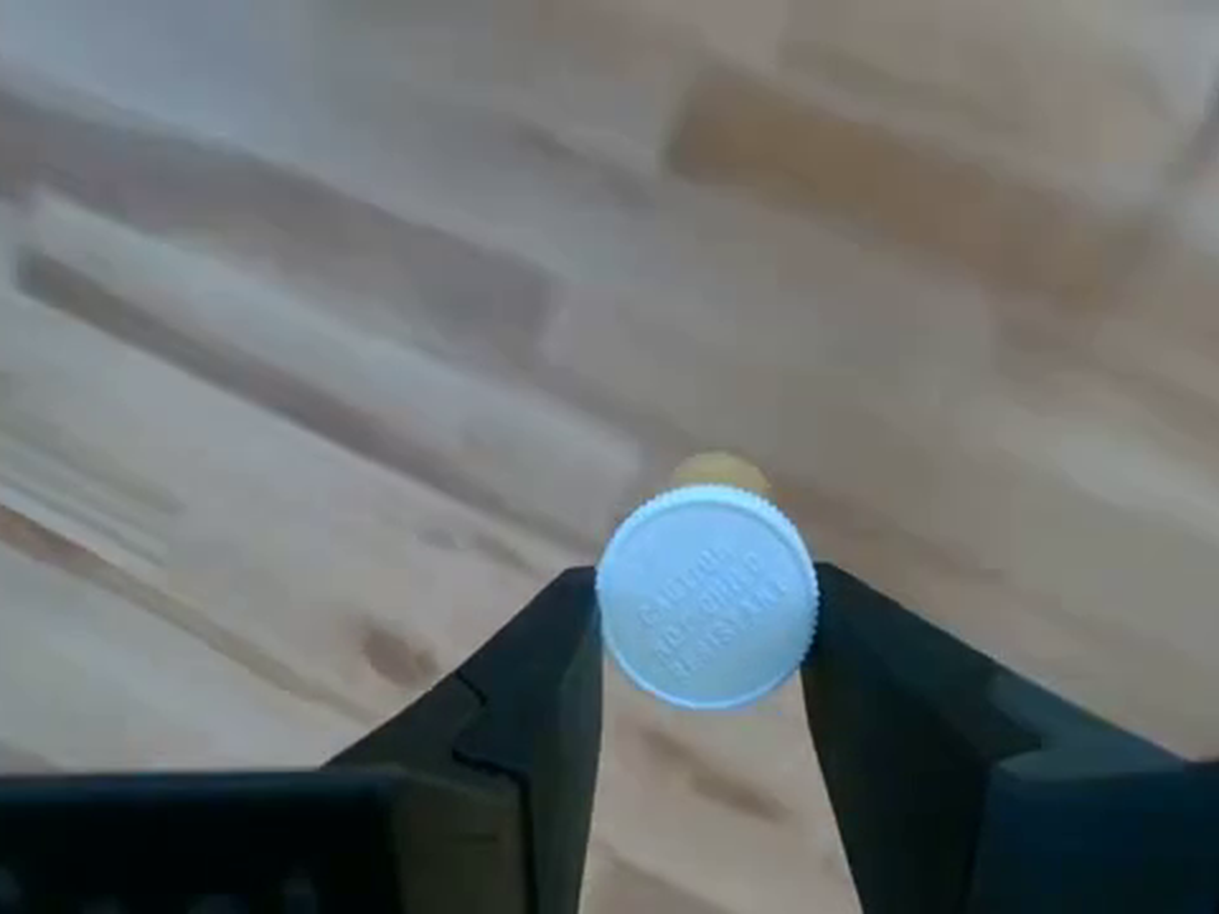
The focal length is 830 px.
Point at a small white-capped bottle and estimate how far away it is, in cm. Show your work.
Position in the image: (709, 597)
Edge pixels: (647, 500), (767, 694)
Span in the image = √((767 - 647)² + (694 - 500)²) = 228 px
Real span ≈ 2.7 cm
Distance = focal length · real span / span in the image = 830 · 2.7 / 228 = 9.8 cm
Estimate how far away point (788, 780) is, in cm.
27.2
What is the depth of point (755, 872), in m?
0.276
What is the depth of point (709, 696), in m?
0.099
